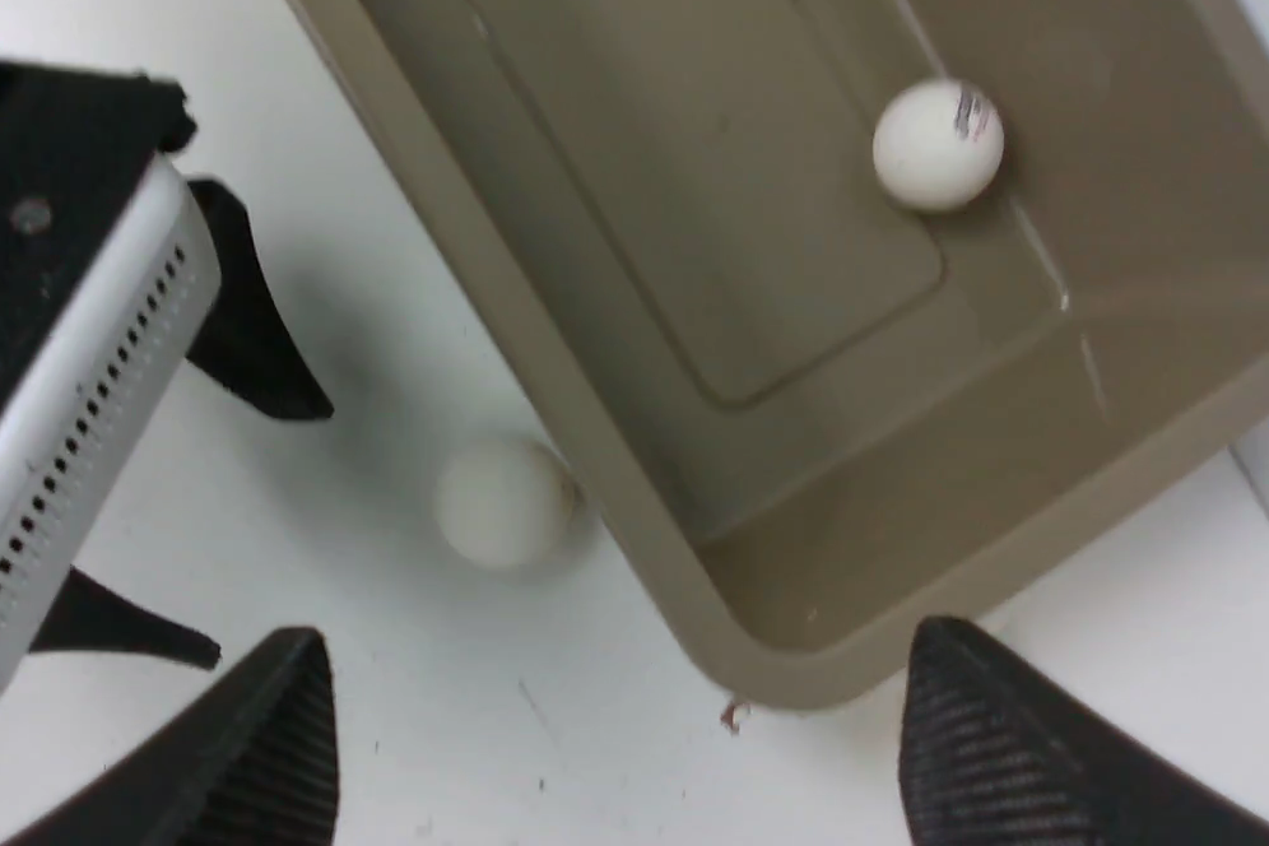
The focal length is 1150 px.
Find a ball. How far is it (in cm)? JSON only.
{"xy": [942, 136], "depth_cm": 35.1}
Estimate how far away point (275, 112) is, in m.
0.349
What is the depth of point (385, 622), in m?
0.342
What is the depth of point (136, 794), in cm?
8.4
